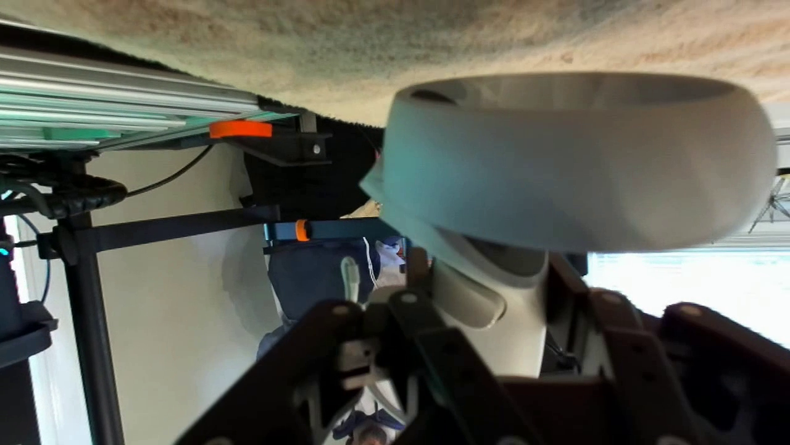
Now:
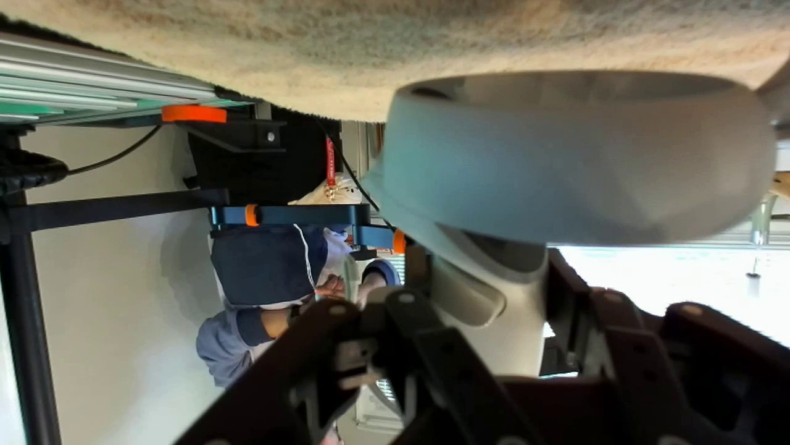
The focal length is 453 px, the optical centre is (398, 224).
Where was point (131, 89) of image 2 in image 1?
[178, 105]
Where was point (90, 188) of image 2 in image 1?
[155, 210]
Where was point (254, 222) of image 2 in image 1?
[304, 237]
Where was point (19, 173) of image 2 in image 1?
[81, 196]
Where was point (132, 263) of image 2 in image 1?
[194, 280]
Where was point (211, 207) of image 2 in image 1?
[263, 224]
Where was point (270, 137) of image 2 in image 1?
[316, 150]
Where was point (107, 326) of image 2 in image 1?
[173, 341]
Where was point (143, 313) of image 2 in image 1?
[205, 328]
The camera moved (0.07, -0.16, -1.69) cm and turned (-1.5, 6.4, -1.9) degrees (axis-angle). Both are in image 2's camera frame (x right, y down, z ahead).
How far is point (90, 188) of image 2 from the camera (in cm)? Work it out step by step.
In image 1: (155, 210)
Lens distortion: small
Corrected for the turn = (155, 210) rotated by (1.5, -6.4, 1.9) degrees = (86, 187)
Shift in x = 86 − 90 = -4 px, too small to triangulate
Depth by eye ≈ 107.8 cm
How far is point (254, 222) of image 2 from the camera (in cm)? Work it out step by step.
In image 1: (304, 237)
Lens distortion: small
Corrected for the turn = (304, 237) rotated by (1.5, -6.4, 1.9) degrees = (250, 221)
Shift in x = 250 − 254 = -4 px, too small to triangulate
Depth by eye ≈ 62.0 cm
